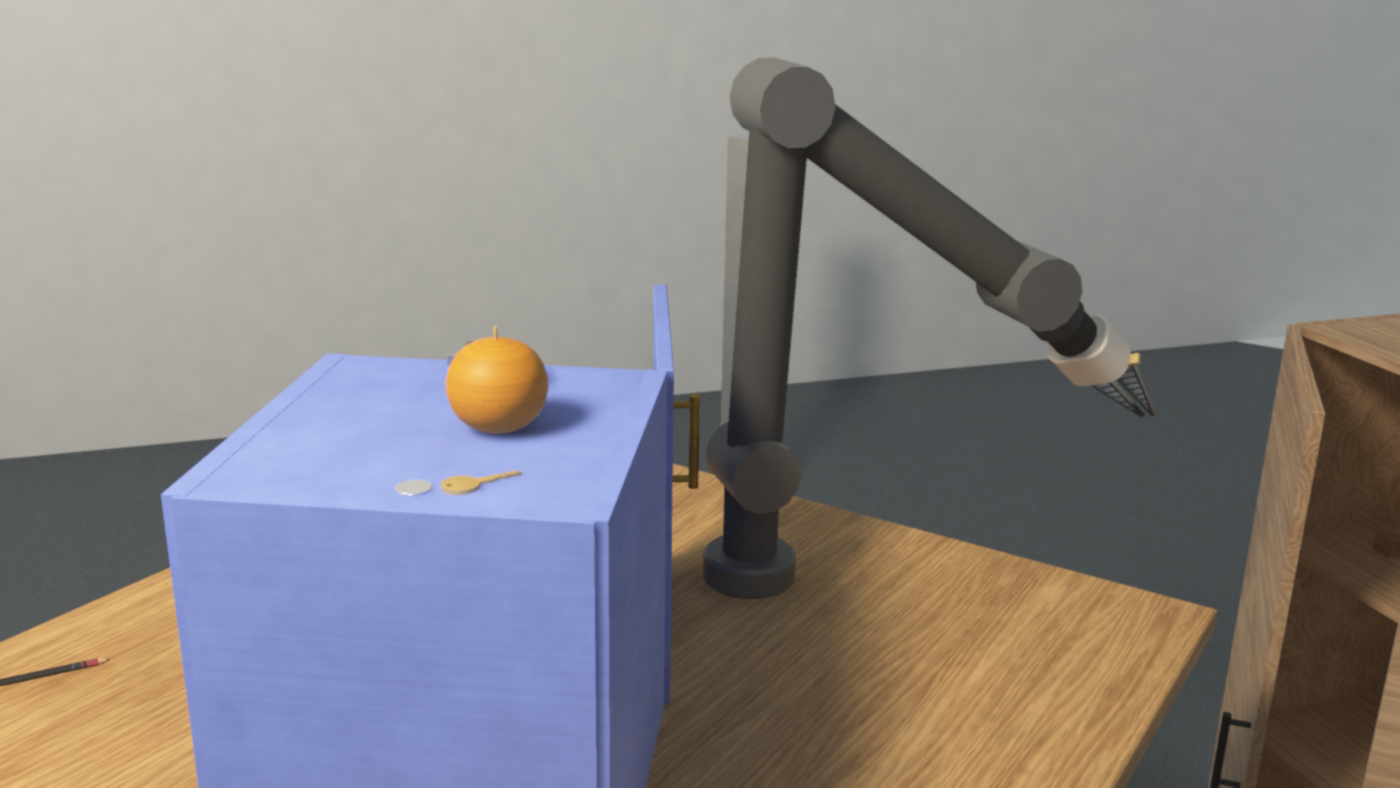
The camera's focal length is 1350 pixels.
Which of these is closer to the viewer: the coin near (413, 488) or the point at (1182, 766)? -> coin near (413, 488)
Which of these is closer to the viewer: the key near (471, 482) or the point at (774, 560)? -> key near (471, 482)
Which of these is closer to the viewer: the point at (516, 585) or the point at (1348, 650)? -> point at (516, 585)
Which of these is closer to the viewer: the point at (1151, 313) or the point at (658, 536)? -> point at (658, 536)
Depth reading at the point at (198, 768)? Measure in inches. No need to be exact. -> 37
